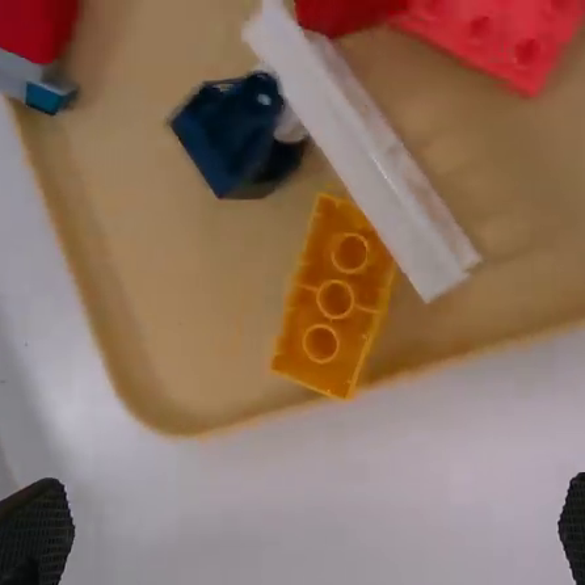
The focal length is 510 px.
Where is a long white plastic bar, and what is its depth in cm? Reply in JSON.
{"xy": [369, 159], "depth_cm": 14.5}
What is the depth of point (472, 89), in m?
0.170
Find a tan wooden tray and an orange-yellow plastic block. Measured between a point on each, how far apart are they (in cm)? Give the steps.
Tan wooden tray: at (133, 381), depth ≈ 22.1 cm
Orange-yellow plastic block: at (336, 294), depth ≈ 17.4 cm
Difference across the image ≈ 9.3 cm
Depth difference = 22.1 − 17.4 = 4.7 cm
Straight-line distance = √(difference across the image² + depth difference²) = √(9.3² + 4.7²) = 10.4 cm
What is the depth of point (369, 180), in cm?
14.6
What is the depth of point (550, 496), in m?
0.184
